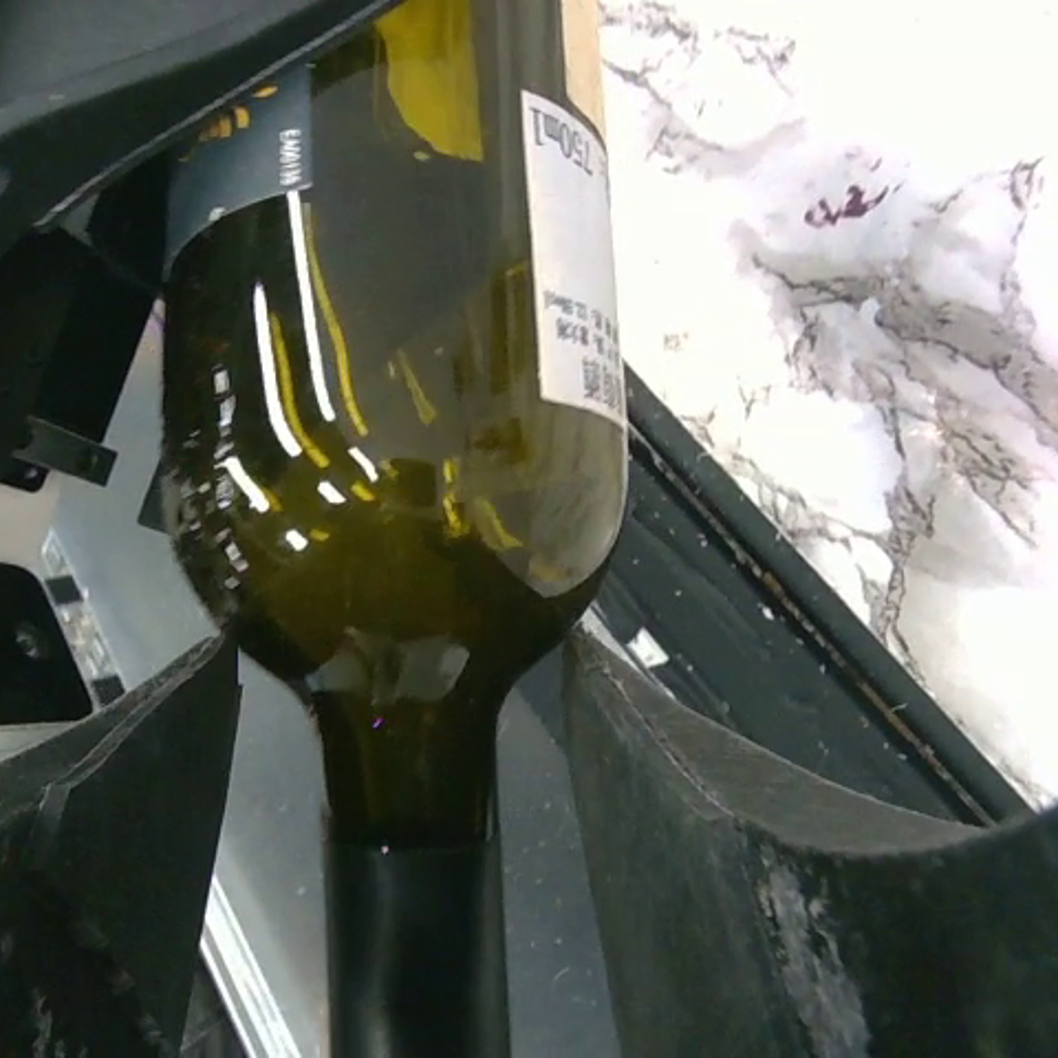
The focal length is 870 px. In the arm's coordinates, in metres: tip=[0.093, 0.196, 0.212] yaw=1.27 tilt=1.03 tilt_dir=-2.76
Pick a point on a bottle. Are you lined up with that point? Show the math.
Bottle: at (393, 406)
Where the gripper would land if it went straight down: (863, 527)
Offset right in the image ≈ 0.025 m, ignoring height (the point only appears left of the landing spot because of the viewpoint)
Offset up in the image ≈ 0.041 m
Image right, in the arm's axes = (cos(yaw), sin(yaw)) = (cos(1.27), sin(1.27)) = (0.296, 0.955)
Image up, in the arm's axes = (-sin(yaw), cos(yaw)) = (-0.955, 0.296)
Move = offset right * image right + offset up * image up = 0.025 * (0.296, 0.955) + 0.041 * (-0.955, 0.296) = (-0.032, 0.036) m
Target = tip + move = (0.093, 0.196) + (-0.032, 0.036) = (0.061, 0.232) m
Distance to move = sqrt((-0.032)^2 + 0.036^2) = 0.048 m
Lined up (within 0.02 m)? 0.048 >= 0.02, so no
